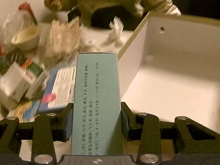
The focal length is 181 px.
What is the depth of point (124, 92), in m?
0.409
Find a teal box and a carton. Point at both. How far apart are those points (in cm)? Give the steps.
Teal box: at (96, 102), depth ≈ 12.1 cm
Carton: at (186, 80), depth ≈ 39.1 cm
Offset in the image plane ≈ 21.2 cm
Depth offset = 39.1 - 12.1 = 27.0 cm
Straight-line distance = √(offset in the image plane² + depth offset²) = √(21.2² + 27.0²) = 34.3 cm
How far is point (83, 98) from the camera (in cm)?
12.2
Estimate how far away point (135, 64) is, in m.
0.432
